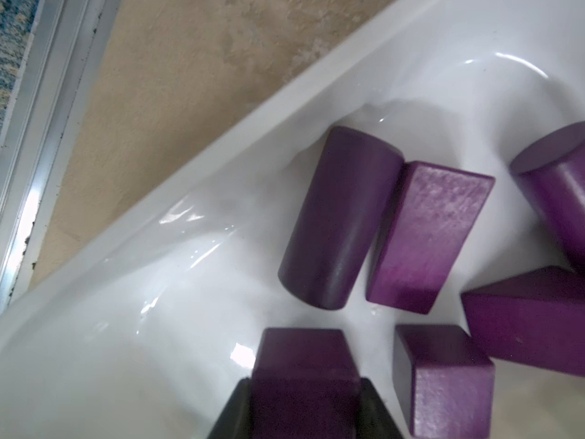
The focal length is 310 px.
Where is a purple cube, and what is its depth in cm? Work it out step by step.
Pixel: (301, 355)
Opposite edges: (250, 404), (357, 406)
Size in pixels = √((357 − 250)² + (406 − 404)²) = 107 px
Physical size ≈ 2.8 cm
Distance = focal length × physical size ÷ size in pixels = 310 × 2.8 ÷ 107 = 8.1 cm
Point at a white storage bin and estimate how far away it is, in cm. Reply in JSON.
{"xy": [213, 178], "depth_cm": 7.4}
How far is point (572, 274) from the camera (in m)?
0.122
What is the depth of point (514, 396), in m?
0.144
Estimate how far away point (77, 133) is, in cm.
14.1
